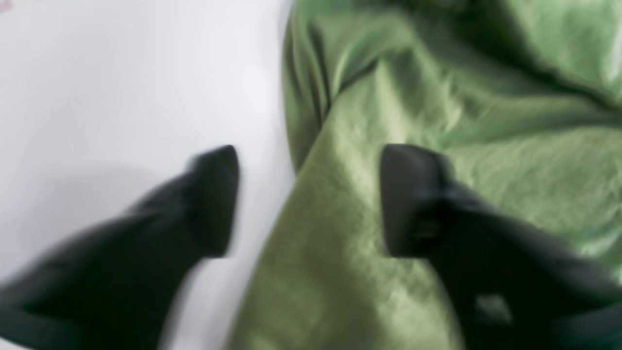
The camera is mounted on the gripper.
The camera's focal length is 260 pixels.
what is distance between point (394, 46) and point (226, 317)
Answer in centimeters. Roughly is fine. 22 centimeters.
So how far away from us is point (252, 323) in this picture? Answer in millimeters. 152 millimeters.
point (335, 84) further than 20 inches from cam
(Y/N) N.
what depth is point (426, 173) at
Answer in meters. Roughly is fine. 0.08 meters.
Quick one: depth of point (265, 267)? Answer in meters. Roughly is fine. 0.16 meters.
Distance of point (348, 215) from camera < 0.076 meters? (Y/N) N.
